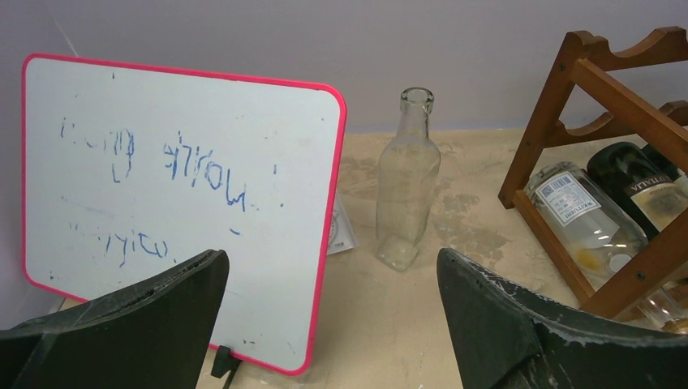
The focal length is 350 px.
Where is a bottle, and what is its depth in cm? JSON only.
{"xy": [409, 158], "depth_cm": 35.0}
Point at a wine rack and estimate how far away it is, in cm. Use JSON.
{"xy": [586, 58], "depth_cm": 36.7}
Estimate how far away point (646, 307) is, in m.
0.393
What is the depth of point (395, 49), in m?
0.578
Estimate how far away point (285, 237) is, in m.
0.348
